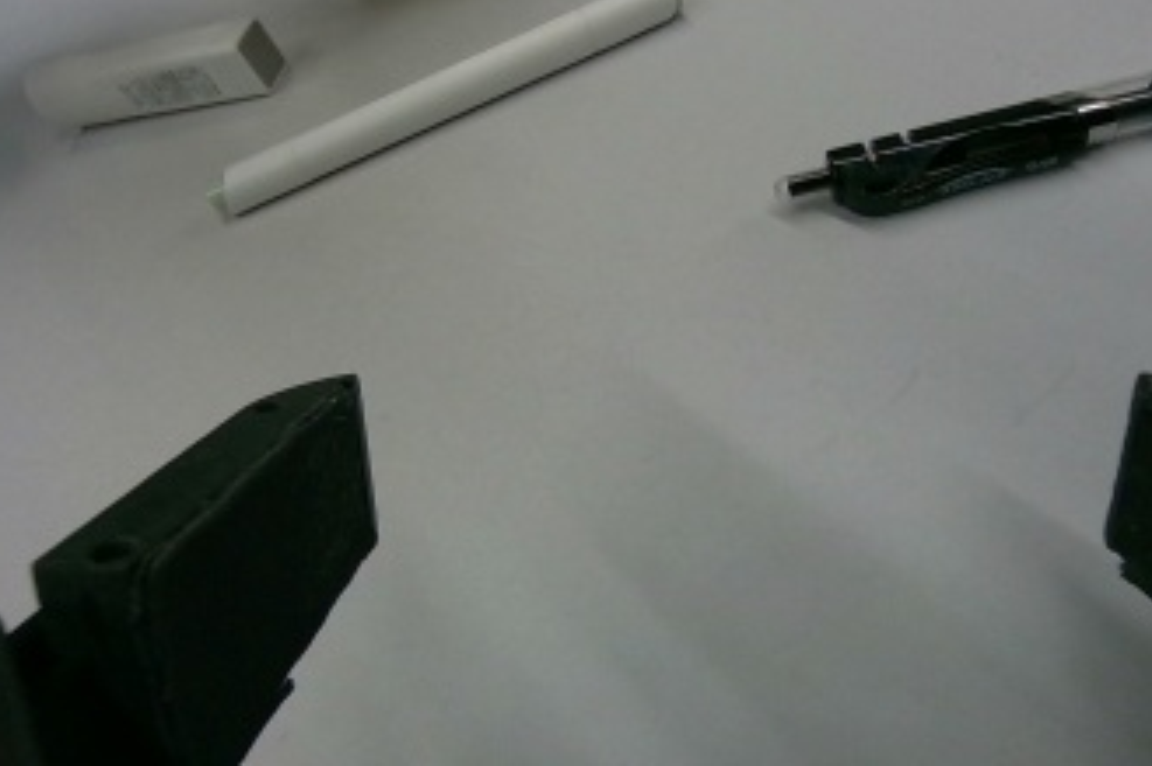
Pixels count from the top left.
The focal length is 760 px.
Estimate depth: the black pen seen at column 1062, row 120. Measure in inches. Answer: Close to 5.9in.
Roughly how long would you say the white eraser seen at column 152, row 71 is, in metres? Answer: It measures roughly 0.092m.
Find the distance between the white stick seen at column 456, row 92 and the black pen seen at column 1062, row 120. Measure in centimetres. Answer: Close to 15.3cm.
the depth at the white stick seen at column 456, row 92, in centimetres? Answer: Estimated at 21.3cm.
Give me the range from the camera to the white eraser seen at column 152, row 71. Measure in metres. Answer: The depth is 0.252m.
